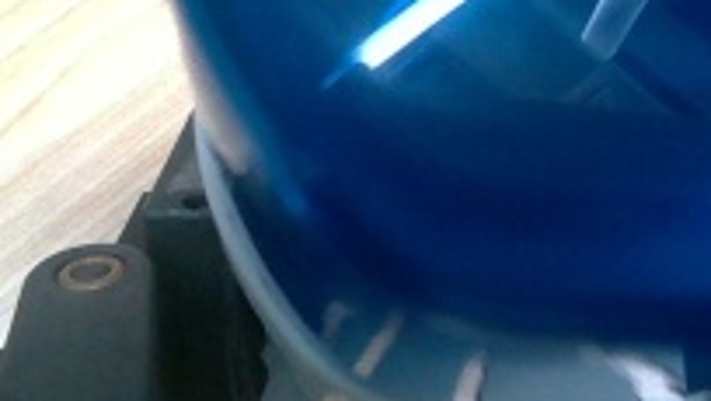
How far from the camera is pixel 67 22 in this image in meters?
0.21

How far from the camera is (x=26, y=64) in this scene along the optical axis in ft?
0.67

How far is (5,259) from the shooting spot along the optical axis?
7.37 inches

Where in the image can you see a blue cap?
(643,36)

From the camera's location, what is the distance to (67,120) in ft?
0.65

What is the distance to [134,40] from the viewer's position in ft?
0.68

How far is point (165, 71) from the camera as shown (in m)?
0.20
